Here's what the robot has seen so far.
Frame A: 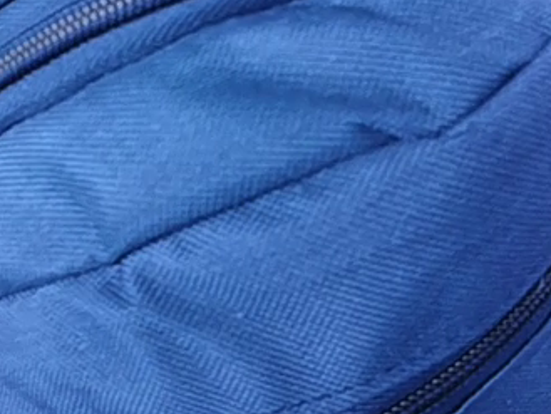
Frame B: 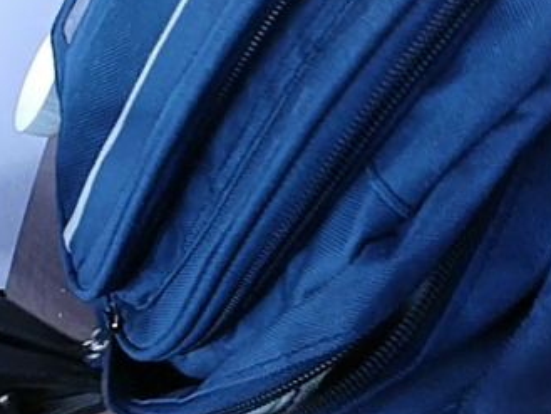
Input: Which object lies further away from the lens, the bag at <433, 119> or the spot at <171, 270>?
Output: The spot at <171, 270>
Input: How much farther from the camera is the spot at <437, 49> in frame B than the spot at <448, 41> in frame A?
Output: 2.9 cm
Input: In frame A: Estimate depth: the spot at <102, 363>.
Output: ~9.8 cm
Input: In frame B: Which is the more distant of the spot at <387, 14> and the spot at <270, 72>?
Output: The spot at <270, 72>
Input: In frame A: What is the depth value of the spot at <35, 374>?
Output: ~10.4 cm
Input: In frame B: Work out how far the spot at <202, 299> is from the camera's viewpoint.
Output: ~15.2 cm
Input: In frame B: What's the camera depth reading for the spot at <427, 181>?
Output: ~12.1 cm
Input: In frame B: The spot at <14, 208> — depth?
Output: ~68.6 cm
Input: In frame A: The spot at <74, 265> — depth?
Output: ~9.7 cm
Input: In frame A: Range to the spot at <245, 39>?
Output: ~9.2 cm
